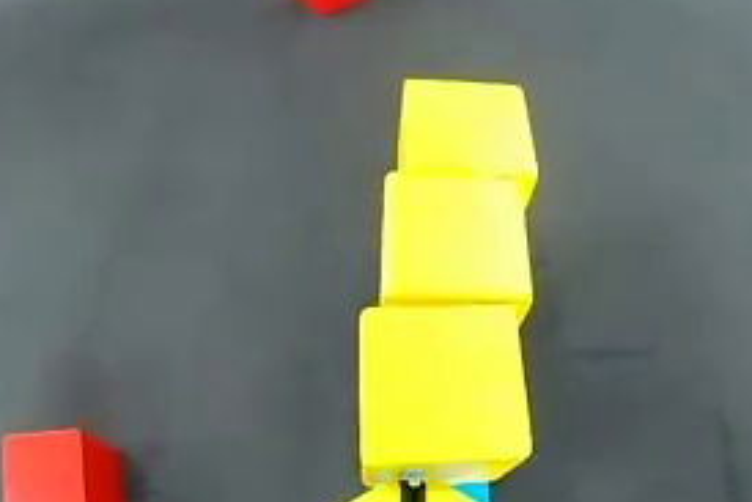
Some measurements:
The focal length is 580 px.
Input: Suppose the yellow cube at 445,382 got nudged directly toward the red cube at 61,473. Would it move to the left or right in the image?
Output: Left.
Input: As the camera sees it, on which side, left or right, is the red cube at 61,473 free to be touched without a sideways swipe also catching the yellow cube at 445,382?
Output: Left.
